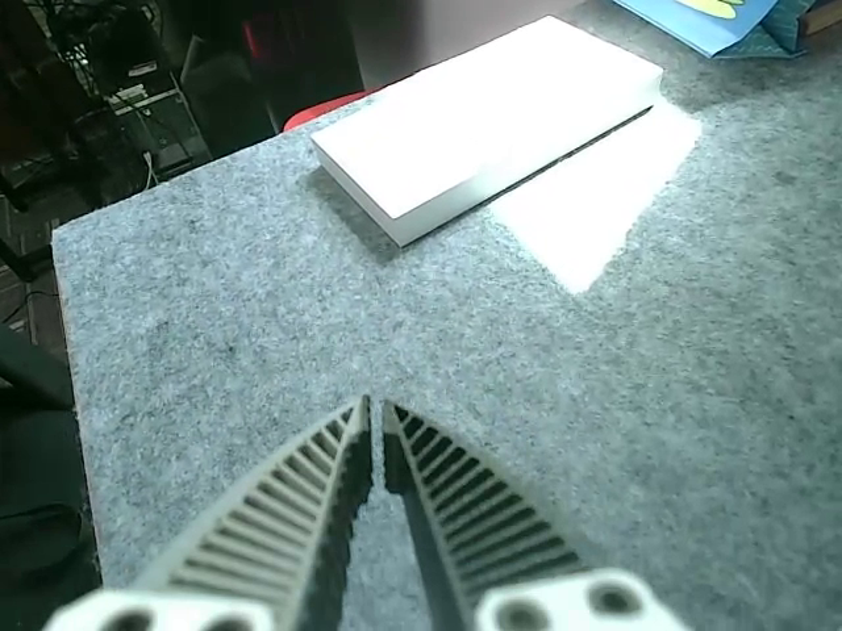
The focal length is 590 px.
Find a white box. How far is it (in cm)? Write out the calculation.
Position in the image: (457, 132)
Edge pixels: (350, 192), (612, 45)
Size in the image = sqrt((612 - 350)^2 + (192 - 45)^2) = 300 px
Real size: about 19.0 cm
Distance from the camera = focal length * real size / size in the image = 590 * 19.0 / 300 = 37.4 cm
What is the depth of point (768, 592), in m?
0.193
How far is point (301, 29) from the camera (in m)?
1.011
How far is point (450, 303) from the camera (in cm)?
29.1
